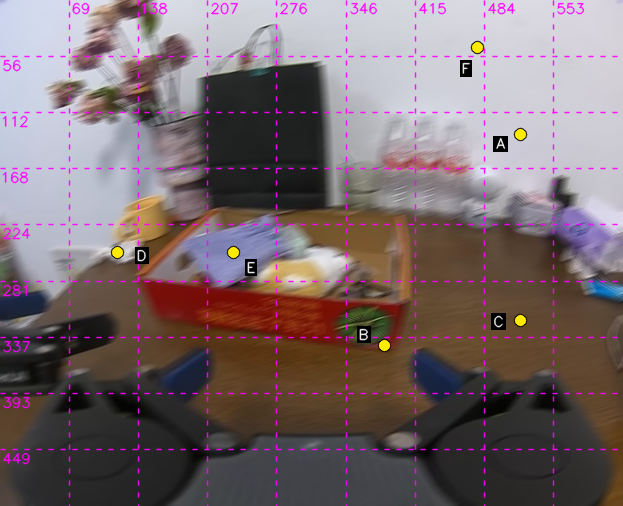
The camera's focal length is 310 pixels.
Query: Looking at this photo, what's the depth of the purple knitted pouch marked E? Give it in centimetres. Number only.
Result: 38.1
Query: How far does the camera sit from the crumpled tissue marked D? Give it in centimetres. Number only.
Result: 55.3
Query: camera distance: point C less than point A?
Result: yes
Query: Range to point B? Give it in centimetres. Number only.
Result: 32.6
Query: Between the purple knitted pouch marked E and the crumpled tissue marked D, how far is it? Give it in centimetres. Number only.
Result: 35.1
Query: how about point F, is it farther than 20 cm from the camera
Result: yes
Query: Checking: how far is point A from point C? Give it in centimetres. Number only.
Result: 46.8
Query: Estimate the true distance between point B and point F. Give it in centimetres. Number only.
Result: 64.3
